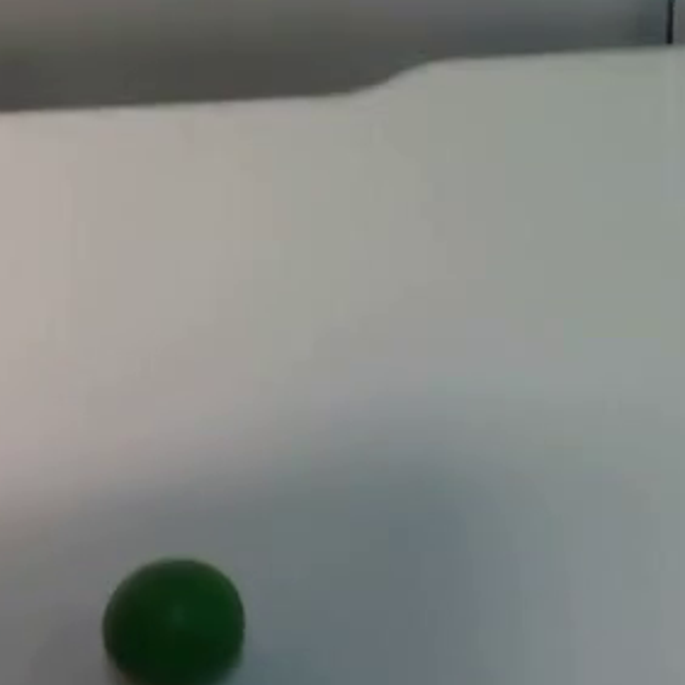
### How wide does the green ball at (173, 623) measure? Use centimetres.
roughly 4.2 cm

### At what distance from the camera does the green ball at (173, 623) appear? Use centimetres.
Roughly 45.7 cm from the viewpoint.

